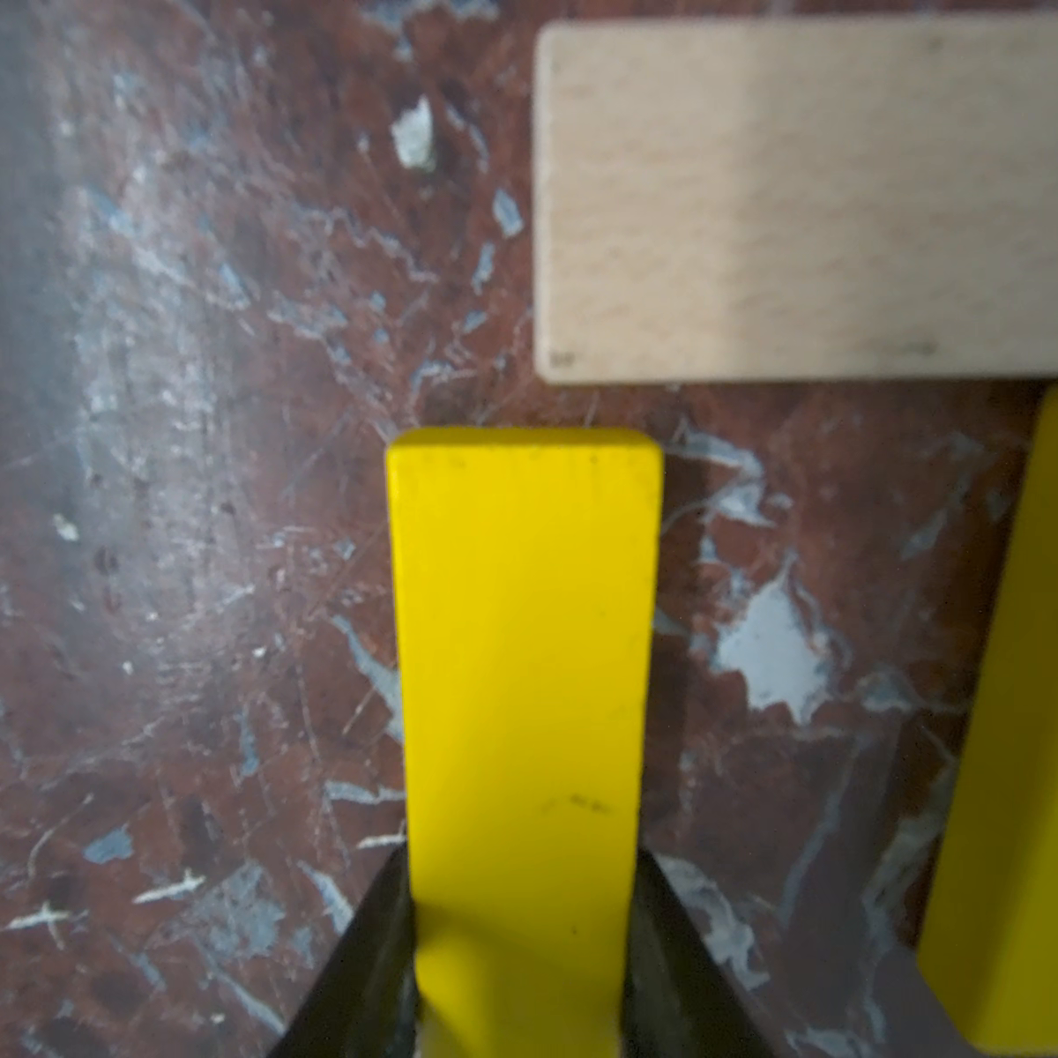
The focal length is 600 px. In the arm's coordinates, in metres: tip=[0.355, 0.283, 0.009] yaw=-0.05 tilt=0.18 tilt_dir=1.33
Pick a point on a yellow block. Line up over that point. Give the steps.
Yellow block: pixel (525, 512)
Going straight down, the gripper lands at: (522, 869)
Gap right in the picture: about 0.000 m
Gap up in the picture: about 0.058 m
Picture right, in the arm's axes = (cos(yaw), sin(yaw)) = (cos(-0.05), sin(-0.05)) = (0.999, -0.050)
Picture up, in the arm's axes = (-sin(yaw), cos(yaw)) = (0.050, 0.999)
Move = gap right * picture right + gap up * picture up = 0.000 * (0.999, -0.050) + 0.058 * (0.050, 0.999) = (0.003, 0.058) m
Target = tip + move = (0.355, 0.283) + (0.003, 0.058) = (0.358, 0.341) m
Length of the move = sqrt(0.003^2 + 0.058^2) = 0.058 m
Lined up already (within 0.02 m)? 0.058 >= 0.02, so no
